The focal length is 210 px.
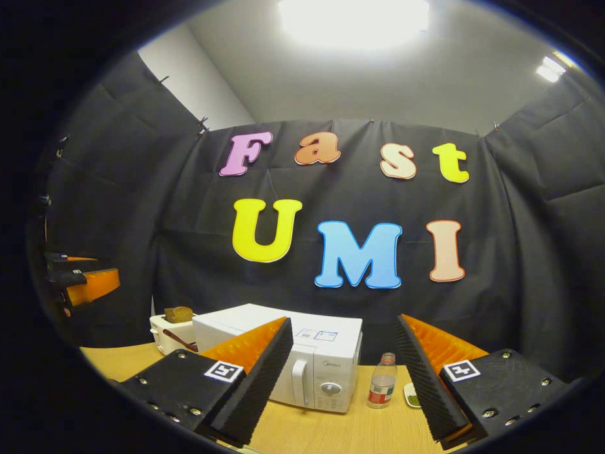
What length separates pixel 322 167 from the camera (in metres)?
1.02

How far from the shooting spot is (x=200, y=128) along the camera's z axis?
4.803ft

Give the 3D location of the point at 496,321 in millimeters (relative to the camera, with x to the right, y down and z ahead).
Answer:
(792, 463, 501)

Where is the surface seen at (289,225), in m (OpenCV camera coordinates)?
(-0.062, -0.009, 0.959)

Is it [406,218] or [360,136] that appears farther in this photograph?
[360,136]

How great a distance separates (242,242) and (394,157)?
898 mm

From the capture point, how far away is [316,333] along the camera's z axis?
0.44 meters

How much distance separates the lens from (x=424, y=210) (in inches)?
31.83

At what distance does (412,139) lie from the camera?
94.7cm

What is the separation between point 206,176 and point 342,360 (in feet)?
4.23

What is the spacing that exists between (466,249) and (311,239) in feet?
2.29

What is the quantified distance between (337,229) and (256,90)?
106.67 inches

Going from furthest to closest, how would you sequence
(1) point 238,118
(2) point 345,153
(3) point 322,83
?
1. (1) point 238,118
2. (3) point 322,83
3. (2) point 345,153

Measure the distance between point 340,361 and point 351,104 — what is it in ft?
9.82

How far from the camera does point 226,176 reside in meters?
1.16

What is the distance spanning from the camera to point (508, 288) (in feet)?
1.65

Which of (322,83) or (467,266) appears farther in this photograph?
(322,83)

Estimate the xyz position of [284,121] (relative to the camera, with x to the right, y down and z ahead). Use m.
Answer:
(-0.151, -0.789, 1.235)

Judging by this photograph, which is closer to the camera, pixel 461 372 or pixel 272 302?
pixel 461 372

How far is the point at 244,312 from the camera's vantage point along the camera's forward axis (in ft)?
1.97

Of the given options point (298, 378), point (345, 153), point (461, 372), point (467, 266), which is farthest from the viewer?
point (345, 153)

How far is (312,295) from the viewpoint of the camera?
0.84 metres

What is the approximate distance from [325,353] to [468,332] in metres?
0.73
